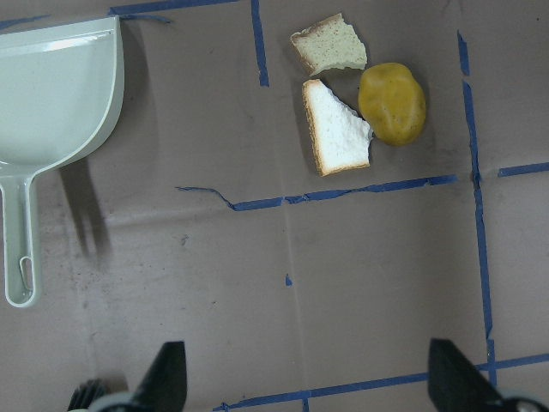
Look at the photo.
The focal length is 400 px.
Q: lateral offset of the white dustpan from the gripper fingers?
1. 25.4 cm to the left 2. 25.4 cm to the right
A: 1.
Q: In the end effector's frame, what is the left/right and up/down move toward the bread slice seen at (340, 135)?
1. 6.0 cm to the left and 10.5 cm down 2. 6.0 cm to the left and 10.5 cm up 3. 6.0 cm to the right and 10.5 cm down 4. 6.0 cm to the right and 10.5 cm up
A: 4.
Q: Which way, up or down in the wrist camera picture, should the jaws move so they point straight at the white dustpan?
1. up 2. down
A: 1.
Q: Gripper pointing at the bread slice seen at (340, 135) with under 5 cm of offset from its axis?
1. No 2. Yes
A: 1.
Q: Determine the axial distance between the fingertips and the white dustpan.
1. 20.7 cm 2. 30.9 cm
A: 2.
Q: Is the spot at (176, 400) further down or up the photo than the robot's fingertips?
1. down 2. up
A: 1.
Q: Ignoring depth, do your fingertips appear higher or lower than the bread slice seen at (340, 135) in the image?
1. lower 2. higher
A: 1.
